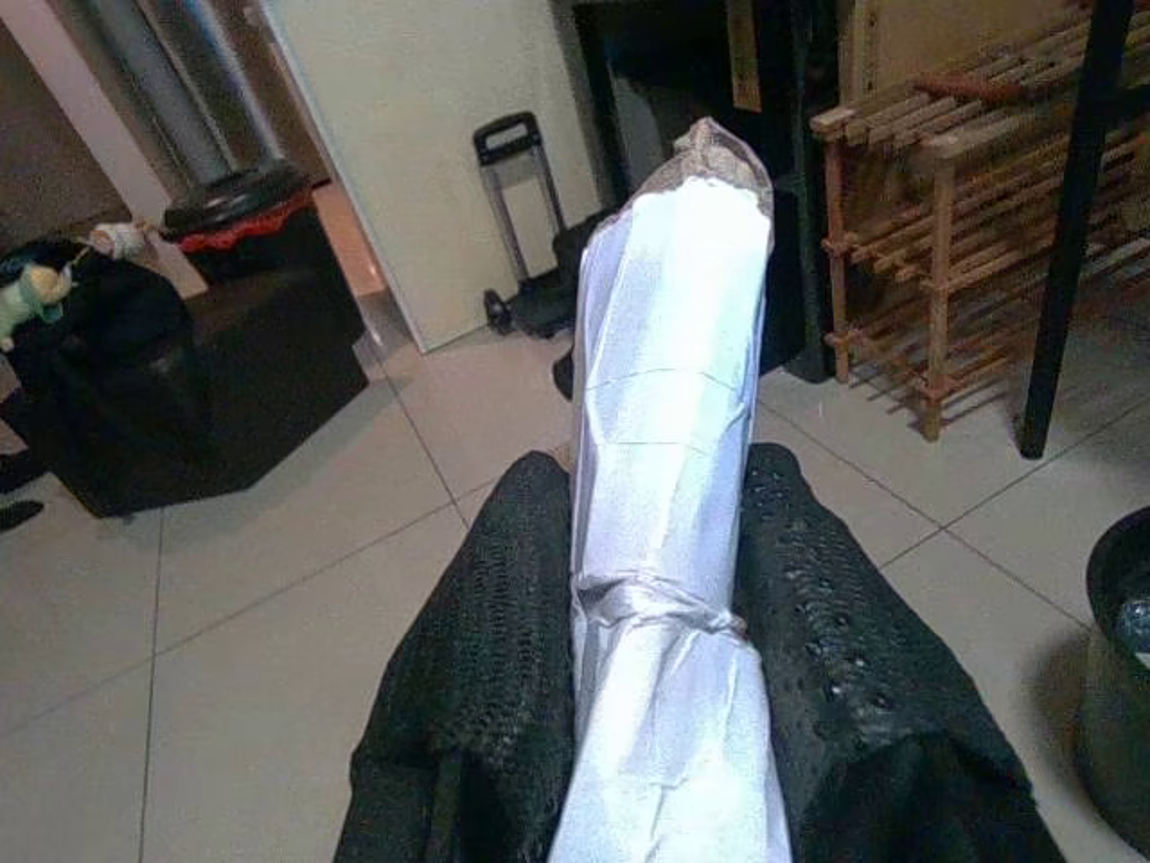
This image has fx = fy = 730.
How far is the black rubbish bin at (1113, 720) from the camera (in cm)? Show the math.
True size: about 27.9 cm
Endpoints: (1113, 527), (1113, 826)
Size in pixels = 826 - 527 = 299 px
Distance from the camera = focal length * true size / size in pixels = 730 * 27.9 / 299 = 68.1 cm
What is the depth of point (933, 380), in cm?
101.5
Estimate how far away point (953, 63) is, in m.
1.023
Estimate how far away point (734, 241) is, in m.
0.087
